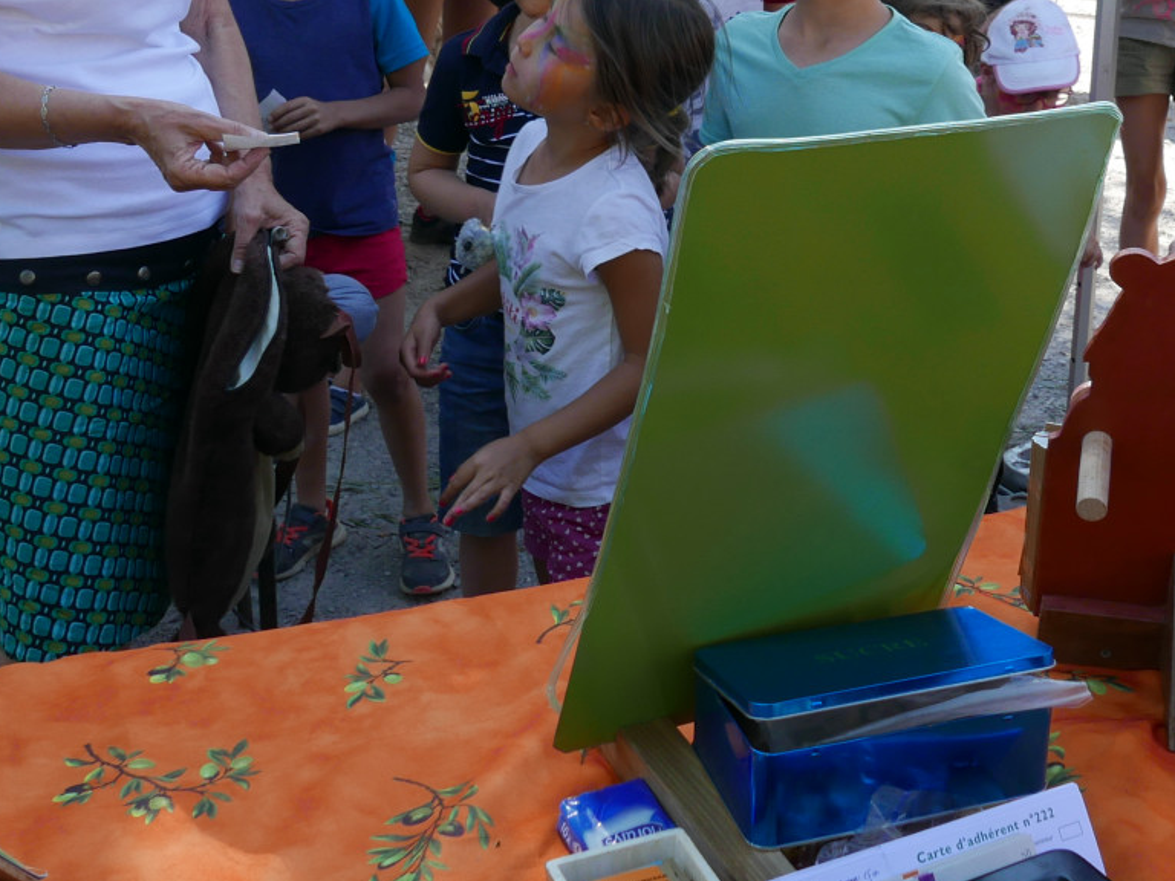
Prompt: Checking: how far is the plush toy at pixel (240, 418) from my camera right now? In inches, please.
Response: About 68.8 in from the camera.

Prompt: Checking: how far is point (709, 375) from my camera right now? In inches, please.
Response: About 45.0 in from the camera.

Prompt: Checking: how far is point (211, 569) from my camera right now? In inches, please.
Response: About 70.0 in from the camera.

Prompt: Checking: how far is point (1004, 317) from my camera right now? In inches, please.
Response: About 49.7 in from the camera.

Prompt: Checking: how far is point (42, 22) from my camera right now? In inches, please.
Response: About 66.8 in from the camera.

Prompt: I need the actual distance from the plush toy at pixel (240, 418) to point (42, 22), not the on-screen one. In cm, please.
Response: roughly 38.3 cm

